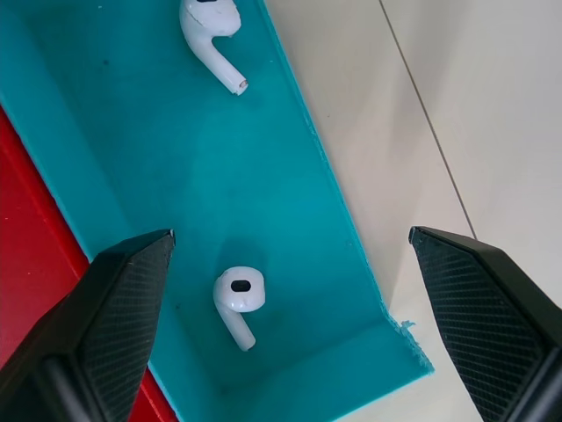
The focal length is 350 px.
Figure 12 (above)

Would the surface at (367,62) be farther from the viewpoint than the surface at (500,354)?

yes

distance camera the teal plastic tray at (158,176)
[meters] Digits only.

0.193

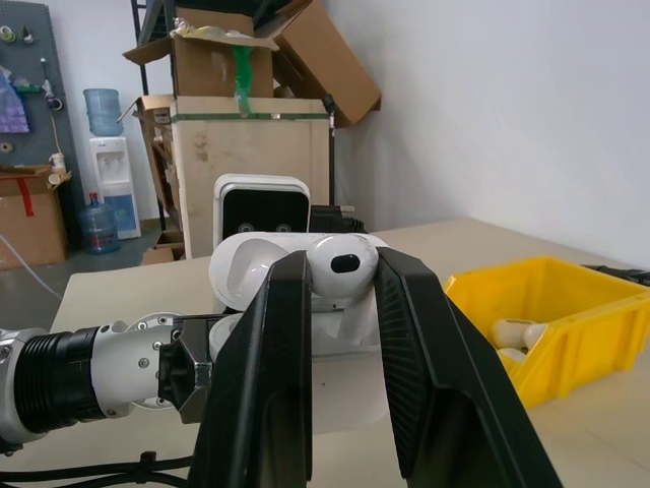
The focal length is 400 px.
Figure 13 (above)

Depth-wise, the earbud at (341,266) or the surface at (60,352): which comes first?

earbud at (341,266)

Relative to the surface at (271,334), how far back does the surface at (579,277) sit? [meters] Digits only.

0.386

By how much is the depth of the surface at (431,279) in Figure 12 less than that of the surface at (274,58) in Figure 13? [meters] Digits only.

0.931

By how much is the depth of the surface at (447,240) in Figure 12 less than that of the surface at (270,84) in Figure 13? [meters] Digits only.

0.894

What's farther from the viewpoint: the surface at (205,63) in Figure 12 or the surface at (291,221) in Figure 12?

surface at (291,221) in Figure 12

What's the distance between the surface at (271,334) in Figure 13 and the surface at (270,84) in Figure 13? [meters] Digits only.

1.003

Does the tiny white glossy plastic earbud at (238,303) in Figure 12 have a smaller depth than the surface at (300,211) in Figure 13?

yes

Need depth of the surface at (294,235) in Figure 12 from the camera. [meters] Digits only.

0.197

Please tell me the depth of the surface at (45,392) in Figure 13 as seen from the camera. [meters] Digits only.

0.224

